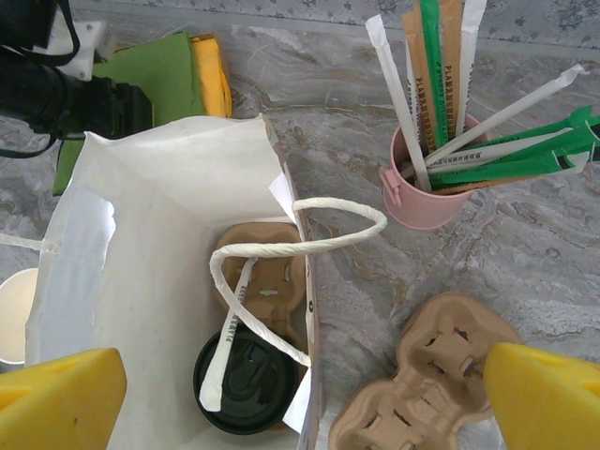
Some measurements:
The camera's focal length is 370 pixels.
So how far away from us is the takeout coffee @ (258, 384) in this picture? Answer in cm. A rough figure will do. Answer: 29 cm.
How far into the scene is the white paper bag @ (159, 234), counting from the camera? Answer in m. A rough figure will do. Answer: 0.31 m.
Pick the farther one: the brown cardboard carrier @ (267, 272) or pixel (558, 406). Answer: The brown cardboard carrier @ (267, 272).
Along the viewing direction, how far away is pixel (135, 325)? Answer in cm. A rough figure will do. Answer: 28 cm.
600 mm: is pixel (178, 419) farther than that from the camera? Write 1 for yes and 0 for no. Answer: 0
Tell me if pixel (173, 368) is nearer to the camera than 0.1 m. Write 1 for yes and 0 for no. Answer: 0
